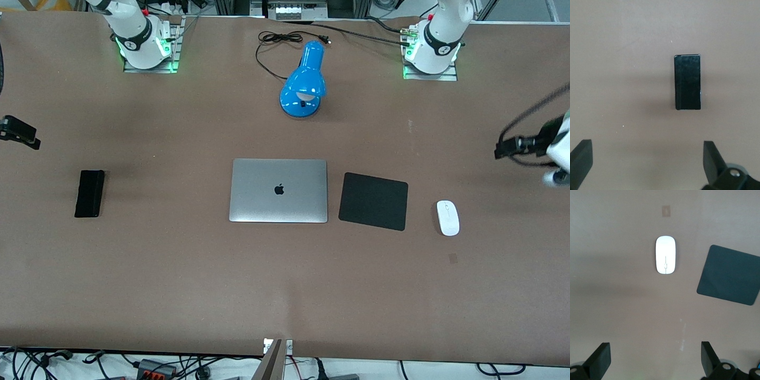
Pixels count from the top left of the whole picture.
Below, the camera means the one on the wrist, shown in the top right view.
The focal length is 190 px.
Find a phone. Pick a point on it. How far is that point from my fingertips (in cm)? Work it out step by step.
Where the fingertips would meet: pixel (649, 145), depth ≈ 16.4 cm
Phone: pixel (687, 82), depth ≈ 53.1 cm
Ahead = object depth - fingertip depth = 53.1 - 16.4 = 36.7 cm
Right of the fingertips ≈ 8.2 cm
Down from the fingertips ≈ -4.2 cm
Total distance = sqrt(ahead^2 + right^2 + down^2) = sqrt(36.7^2 + 8.2^2 + (-4.2)^2) = 37.8 cm
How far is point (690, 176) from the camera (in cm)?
58.0
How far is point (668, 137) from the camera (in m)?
0.563
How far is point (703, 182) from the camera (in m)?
0.582
